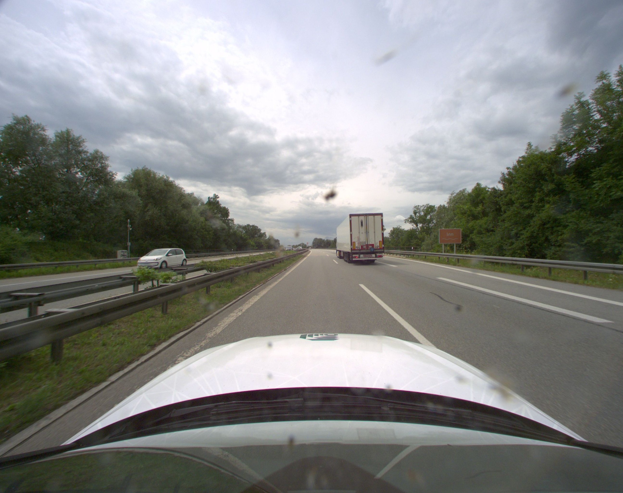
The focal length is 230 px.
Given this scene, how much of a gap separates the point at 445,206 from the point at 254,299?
49323mm

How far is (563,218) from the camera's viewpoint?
12335mm

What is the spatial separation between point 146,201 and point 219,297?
36.4 metres

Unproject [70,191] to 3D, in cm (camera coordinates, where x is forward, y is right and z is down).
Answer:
(2420, -2549, -553)

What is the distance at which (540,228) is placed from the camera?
13587mm

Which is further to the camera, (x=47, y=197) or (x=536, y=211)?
(x=47, y=197)

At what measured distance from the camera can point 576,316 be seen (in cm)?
489

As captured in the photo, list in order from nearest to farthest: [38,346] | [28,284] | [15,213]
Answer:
[38,346], [28,284], [15,213]

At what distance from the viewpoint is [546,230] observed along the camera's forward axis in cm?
1349

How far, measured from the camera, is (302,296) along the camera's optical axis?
24.7ft

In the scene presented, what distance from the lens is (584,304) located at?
580cm

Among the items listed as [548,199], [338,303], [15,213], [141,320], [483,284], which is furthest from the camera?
[15,213]

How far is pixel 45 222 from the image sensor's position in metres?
20.4

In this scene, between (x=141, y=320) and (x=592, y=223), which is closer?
(x=141, y=320)

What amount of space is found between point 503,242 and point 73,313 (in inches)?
836

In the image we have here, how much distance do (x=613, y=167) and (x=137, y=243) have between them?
44722mm

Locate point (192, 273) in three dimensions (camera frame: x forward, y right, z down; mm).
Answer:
(8835, -4684, 1046)

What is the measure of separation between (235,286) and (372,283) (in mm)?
5540

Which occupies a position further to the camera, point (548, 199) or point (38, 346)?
point (548, 199)

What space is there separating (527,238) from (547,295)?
8.99 meters

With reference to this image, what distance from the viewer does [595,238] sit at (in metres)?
10.9

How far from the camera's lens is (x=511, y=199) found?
17352mm

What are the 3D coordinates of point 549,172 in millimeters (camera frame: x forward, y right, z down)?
(13947, 13971, -4260)
